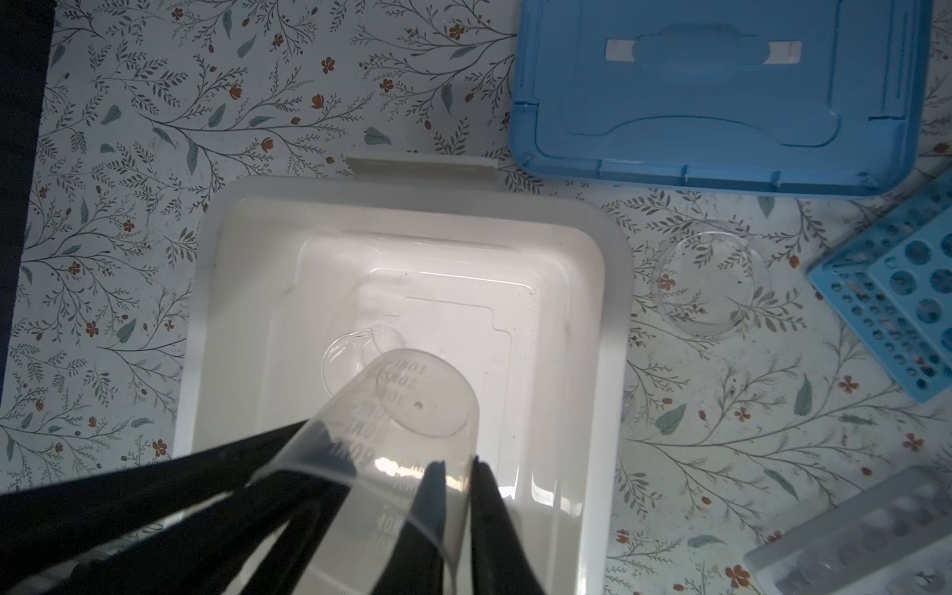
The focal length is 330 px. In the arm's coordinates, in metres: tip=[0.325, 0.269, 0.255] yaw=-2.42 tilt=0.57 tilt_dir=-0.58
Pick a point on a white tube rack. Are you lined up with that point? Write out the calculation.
White tube rack: at (849, 541)
Spot straight below the gripper: (496, 364)
Offset right in the picture: about 0.285 m
Offset up in the picture: about -0.127 m
Picture right, in the arm's axes = (cos(yaw), sin(yaw)) = (cos(-2.42), sin(-2.42)) = (-0.751, -0.661)
Picture up, in the arm's axes = (-sin(yaw), cos(yaw)) = (0.661, -0.751)
Move = offset right * picture right + offset up * picture up = 0.285 * (-0.751, -0.661) + (-0.127) * (0.661, -0.751) = (-0.298, -0.093) m
Goal = tip + move = (0.325, 0.269) + (-0.298, -0.093) = (0.027, 0.176) m
Length of the move = sqrt((-0.298)^2 + (-0.093)^2) = 0.312 m
Lined up (within 0.02 m)? 0.312 >= 0.02, so no
